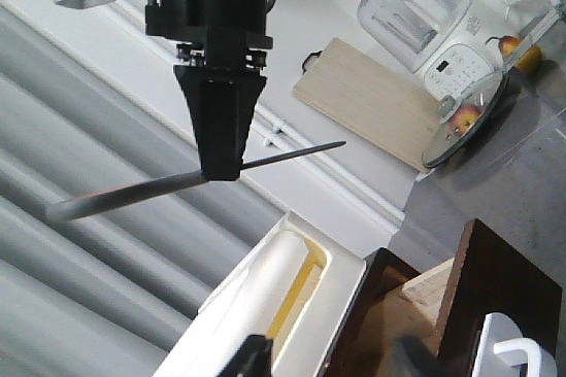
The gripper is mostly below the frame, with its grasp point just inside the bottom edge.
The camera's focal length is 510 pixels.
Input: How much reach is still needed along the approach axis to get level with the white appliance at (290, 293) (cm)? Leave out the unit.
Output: 21.0
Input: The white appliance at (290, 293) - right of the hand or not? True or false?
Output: False
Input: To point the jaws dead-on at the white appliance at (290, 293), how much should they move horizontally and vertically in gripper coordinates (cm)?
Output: 2.4 left, then 9.1 down
